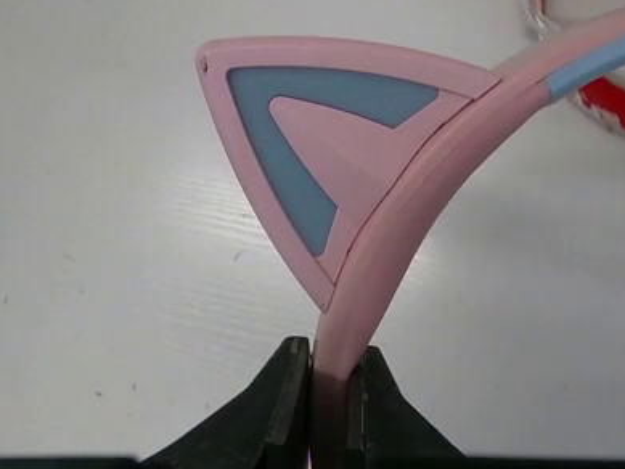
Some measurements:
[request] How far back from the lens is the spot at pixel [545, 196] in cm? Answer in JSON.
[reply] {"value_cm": 35.6}
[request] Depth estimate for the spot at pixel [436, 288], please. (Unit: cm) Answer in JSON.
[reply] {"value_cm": 36.9}
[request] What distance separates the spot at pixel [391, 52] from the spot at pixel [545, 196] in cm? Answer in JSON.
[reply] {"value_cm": 27.6}
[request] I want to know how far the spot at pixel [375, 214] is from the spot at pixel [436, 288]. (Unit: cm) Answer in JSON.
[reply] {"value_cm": 26.7}
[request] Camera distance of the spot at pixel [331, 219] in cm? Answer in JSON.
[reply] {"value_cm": 11.4}
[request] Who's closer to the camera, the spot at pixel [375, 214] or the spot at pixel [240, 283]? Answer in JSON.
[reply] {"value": "spot at pixel [375, 214]"}
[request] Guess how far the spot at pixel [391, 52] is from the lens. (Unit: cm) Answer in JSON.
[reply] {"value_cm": 10.8}
